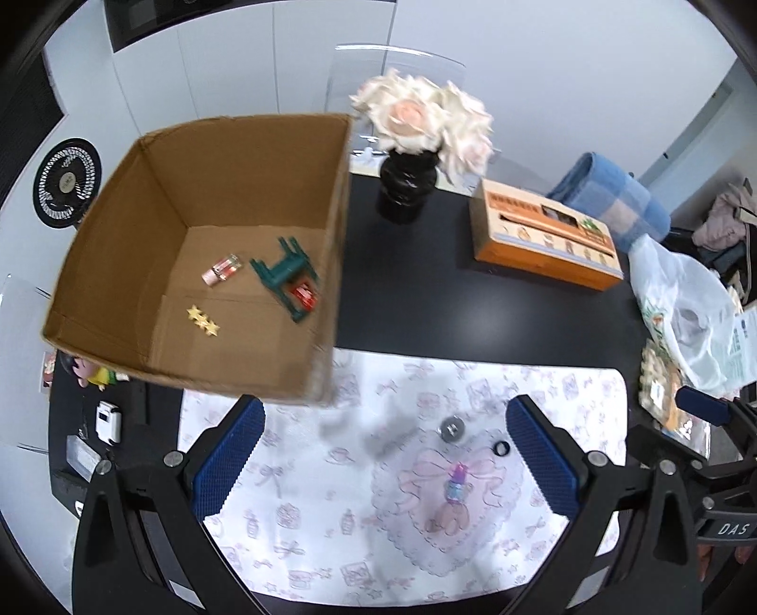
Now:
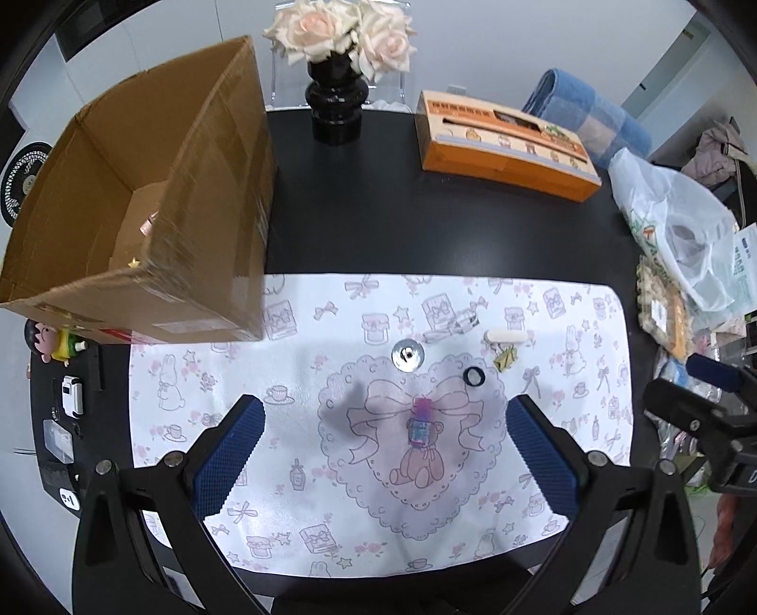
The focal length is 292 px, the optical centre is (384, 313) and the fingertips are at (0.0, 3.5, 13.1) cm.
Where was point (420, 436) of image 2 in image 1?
[454, 495]
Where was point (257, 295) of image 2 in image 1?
[325, 366]
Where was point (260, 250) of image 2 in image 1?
[332, 324]
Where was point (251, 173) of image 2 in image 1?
[332, 248]
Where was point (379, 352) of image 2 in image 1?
[429, 426]
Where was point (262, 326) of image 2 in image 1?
[328, 394]
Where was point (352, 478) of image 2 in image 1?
[394, 525]
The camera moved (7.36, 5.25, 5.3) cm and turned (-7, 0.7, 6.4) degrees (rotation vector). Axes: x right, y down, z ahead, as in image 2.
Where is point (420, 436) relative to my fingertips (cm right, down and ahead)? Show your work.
Match in image 1: (454, 495)
Lens distortion: too large to triangulate
Estimated depth ≈ 28.7 cm
Right of the camera ≈ 3.8 cm
Down from the camera ≈ 13.1 cm
Offset = (right, down, depth) − fingertips = (3.8, 13.1, 28.7) − (0.0, 3.5, 13.1) = (3.8, 9.6, 15.6) cm
Would the fingertips close on that exact spot? no
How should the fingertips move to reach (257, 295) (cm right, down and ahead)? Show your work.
Match in image 1: (325, 366)
Lens distortion: too large to triangulate
Estimated depth ≈ 27.6 cm
Right of the camera ≈ -12.9 cm
Down from the camera ≈ -1.8 cm
Offset = (right, down, depth) − fingertips = (-12.9, -1.8, 27.6) − (0.0, 3.5, 13.1) = (-12.9, -5.3, 14.5) cm
Would the fingertips close on that exact spot? no
